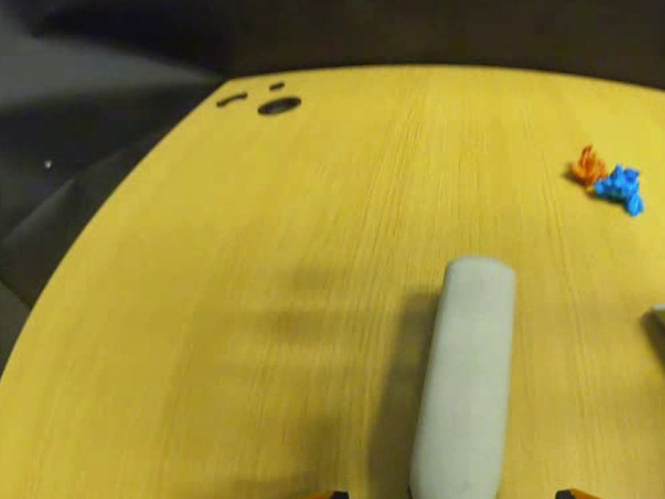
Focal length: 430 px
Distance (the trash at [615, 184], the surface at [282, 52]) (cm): 46.8
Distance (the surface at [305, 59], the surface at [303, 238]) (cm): 37.9
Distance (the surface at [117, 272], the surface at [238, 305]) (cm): 14.1
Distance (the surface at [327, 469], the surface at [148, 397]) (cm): 13.0
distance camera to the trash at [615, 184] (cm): 28.4
